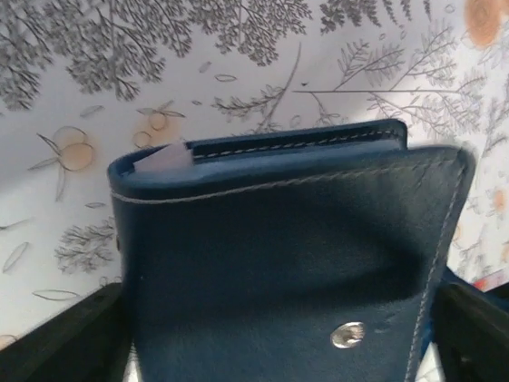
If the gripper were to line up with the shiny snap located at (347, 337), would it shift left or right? Confirmed: right.
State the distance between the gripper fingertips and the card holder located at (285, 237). The card holder located at (285, 237) is 0.022 meters away.
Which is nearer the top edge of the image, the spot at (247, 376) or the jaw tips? The jaw tips are nearer the top of the image than the spot at (247, 376).
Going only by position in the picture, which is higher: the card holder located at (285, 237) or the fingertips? The card holder located at (285, 237) is higher in the picture.
